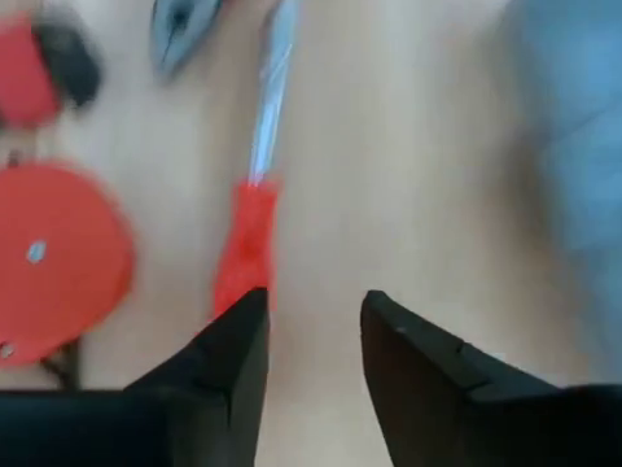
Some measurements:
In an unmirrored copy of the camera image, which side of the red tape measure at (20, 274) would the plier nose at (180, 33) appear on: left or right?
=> right
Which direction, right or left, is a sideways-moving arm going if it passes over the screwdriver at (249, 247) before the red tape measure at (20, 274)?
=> left
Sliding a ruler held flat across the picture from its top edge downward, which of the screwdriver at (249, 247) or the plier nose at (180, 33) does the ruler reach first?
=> the plier nose
